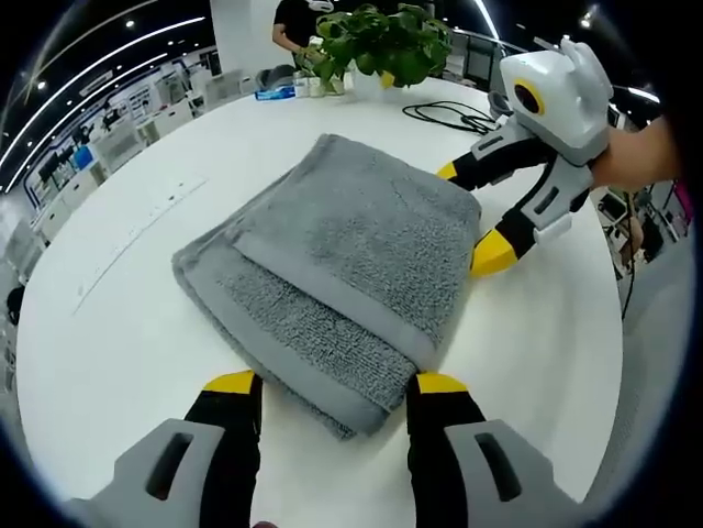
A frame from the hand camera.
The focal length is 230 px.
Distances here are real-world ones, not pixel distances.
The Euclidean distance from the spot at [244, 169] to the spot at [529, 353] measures 366 mm.
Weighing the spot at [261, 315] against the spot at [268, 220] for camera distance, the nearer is the spot at [261, 315].
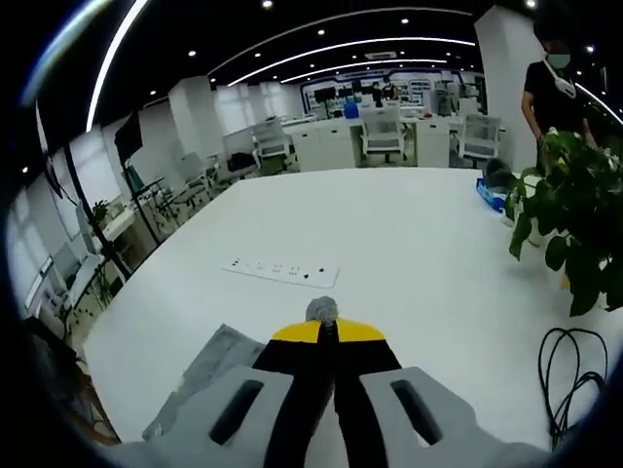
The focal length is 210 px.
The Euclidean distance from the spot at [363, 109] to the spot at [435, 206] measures 2277 mm.
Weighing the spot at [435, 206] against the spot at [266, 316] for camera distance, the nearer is the spot at [266, 316].
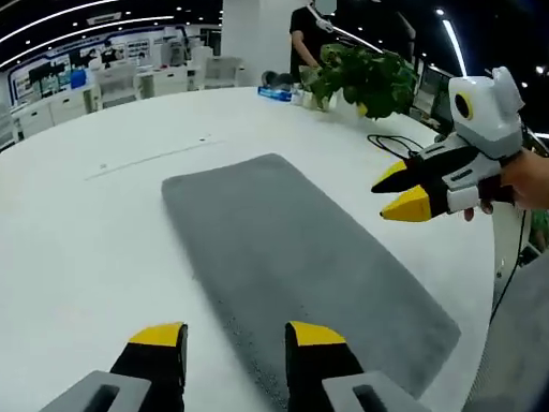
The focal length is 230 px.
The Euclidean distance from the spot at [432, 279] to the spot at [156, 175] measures 421 mm.
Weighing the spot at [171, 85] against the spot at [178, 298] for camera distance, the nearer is the spot at [178, 298].
